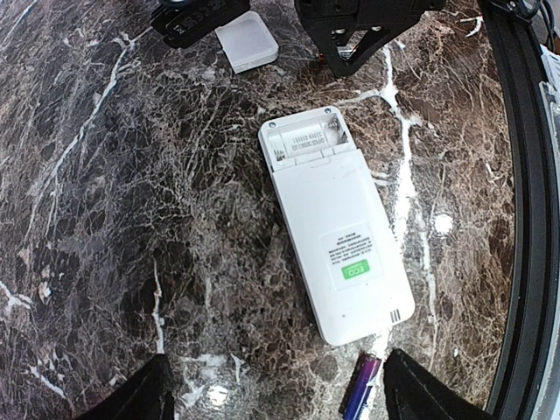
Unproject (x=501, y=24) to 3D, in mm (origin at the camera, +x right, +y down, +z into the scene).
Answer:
(253, -206, 218)

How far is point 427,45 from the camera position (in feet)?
0.680

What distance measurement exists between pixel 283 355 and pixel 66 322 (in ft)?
0.490

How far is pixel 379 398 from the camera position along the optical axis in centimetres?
15.1

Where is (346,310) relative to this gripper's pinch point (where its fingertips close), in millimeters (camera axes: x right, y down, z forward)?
(36, -2, 56)

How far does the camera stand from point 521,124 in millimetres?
189

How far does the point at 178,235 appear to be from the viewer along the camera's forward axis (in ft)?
0.582

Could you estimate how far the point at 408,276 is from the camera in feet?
0.551

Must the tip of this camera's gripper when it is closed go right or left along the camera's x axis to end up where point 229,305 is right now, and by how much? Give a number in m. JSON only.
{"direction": "left", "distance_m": 0.027}

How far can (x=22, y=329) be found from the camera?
16.4 cm

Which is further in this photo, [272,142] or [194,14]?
[272,142]

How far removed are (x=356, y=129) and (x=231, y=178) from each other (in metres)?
0.089

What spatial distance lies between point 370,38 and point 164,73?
0.499 feet

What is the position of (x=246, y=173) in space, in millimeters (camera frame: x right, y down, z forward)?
(-16, -23, 185)

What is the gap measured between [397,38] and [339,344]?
236 millimetres

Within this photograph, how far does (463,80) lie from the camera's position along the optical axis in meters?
0.199

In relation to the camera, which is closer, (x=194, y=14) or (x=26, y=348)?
(x=194, y=14)

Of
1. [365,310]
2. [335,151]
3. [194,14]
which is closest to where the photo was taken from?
[194,14]

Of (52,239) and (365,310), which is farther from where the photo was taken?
(52,239)

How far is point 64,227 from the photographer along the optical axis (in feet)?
0.592

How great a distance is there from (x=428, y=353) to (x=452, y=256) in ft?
0.211

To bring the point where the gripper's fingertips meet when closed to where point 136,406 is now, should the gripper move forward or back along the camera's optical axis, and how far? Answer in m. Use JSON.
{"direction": "back", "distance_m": 0.029}

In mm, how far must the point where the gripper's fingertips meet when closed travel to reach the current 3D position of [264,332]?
73

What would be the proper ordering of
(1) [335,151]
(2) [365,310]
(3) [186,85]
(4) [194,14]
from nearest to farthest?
1. (4) [194,14]
2. (2) [365,310]
3. (1) [335,151]
4. (3) [186,85]

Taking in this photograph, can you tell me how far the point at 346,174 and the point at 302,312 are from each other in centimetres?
8.3

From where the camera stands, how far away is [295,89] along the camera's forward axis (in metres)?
0.198

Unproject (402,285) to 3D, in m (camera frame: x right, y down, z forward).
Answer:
(0.071, 0.041, 0.150)
